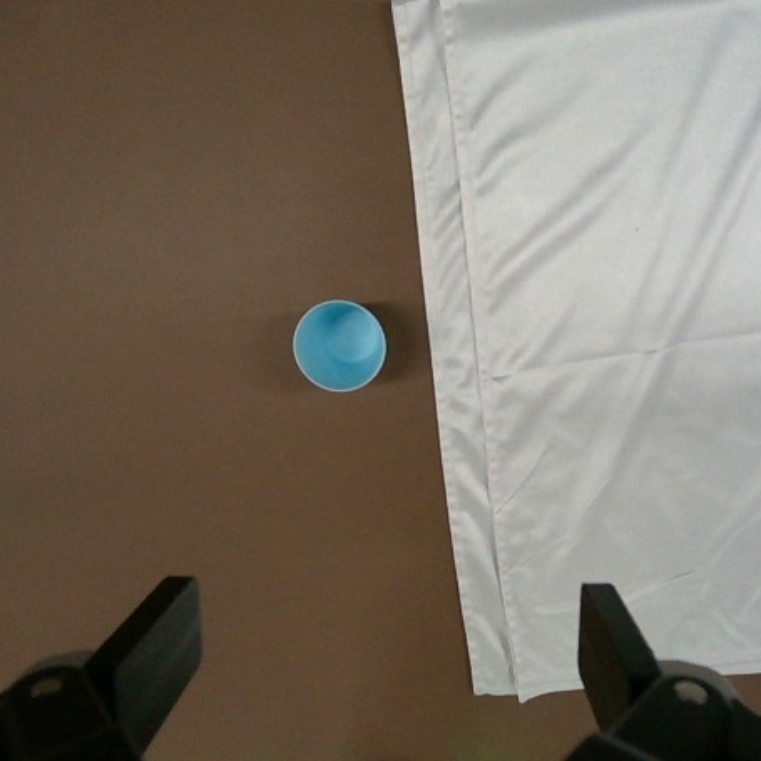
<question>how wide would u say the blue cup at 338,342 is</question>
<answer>8.2 cm</answer>
